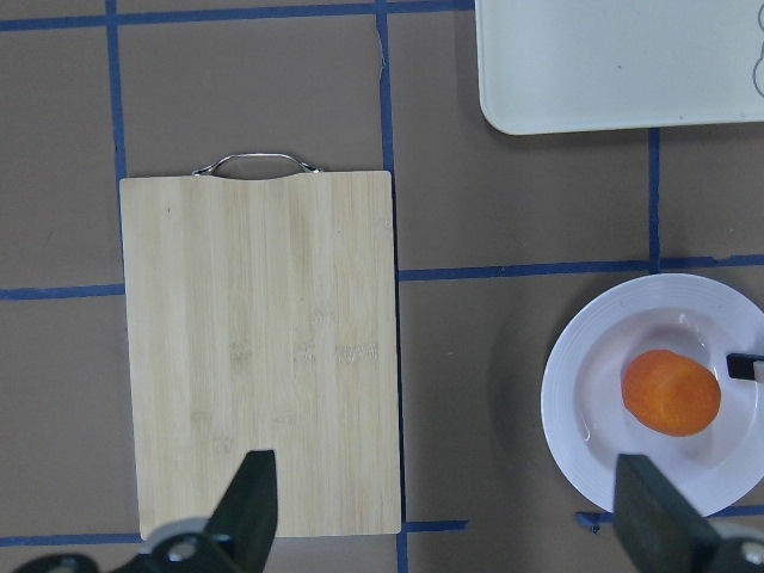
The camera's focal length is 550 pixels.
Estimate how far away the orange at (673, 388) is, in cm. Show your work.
True size ≈ 6.7 cm
Opposite edges: (653, 429), (688, 359)
Size in the image = √((688 - 653)² + (429 - 359)²) = 78 px
Distance from the camera = focal length · true size / size in the image = 550 · 6.7 / 78 = 47.2 cm
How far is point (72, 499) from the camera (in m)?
0.522
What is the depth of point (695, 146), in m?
0.500
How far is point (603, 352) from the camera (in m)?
0.495
